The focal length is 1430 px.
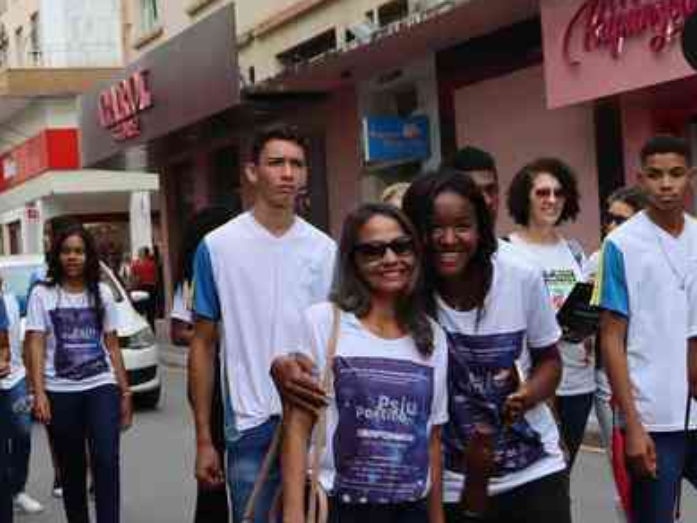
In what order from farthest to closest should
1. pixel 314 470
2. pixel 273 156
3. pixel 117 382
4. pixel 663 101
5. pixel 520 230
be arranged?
pixel 663 101 > pixel 117 382 > pixel 520 230 > pixel 273 156 > pixel 314 470

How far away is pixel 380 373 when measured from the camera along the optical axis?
3.71 metres

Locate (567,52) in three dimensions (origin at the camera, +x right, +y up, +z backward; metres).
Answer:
(2.22, 2.12, -14.63)

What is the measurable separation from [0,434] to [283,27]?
52.8 feet

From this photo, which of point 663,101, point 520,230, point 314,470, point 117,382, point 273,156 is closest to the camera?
point 314,470

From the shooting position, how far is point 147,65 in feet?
79.0

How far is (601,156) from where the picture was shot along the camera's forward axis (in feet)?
50.7

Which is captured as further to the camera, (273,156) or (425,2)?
(425,2)

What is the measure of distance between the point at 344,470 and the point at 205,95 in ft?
59.8

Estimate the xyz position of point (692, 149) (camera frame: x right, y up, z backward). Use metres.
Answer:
(3.41, 1.11, -14.29)

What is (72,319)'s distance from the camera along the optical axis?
24.1 ft

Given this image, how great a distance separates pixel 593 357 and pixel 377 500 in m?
2.51

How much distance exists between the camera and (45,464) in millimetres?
11446

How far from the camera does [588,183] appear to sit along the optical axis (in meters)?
15.9

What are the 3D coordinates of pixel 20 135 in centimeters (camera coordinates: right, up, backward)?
(-972, 375, -4213)

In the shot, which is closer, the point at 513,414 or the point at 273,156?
the point at 513,414

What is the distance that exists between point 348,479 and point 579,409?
2382 mm

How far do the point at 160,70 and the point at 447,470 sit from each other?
20123 mm

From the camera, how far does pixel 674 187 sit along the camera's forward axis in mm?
5044

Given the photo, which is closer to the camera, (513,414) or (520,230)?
(513,414)

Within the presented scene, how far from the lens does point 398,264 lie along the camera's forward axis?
3.79 meters

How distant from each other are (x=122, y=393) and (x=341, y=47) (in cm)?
1213

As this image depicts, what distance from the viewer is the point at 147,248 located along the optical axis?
1206 inches
